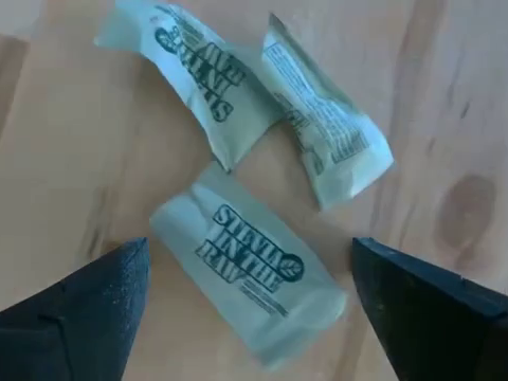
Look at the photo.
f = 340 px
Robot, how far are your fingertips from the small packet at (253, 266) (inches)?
Roughly 0.5 in.
